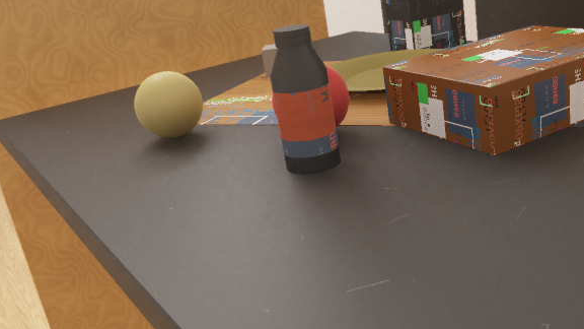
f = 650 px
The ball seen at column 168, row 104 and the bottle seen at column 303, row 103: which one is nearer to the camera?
The bottle.
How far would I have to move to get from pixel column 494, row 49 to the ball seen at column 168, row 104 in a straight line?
33.3 cm.
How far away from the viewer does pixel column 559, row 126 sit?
54.3 cm.
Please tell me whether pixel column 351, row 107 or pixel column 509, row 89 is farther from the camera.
Pixel column 351, row 107.
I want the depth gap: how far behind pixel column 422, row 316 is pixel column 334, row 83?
28.4 cm.
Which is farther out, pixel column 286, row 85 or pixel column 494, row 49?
Pixel column 494, row 49.
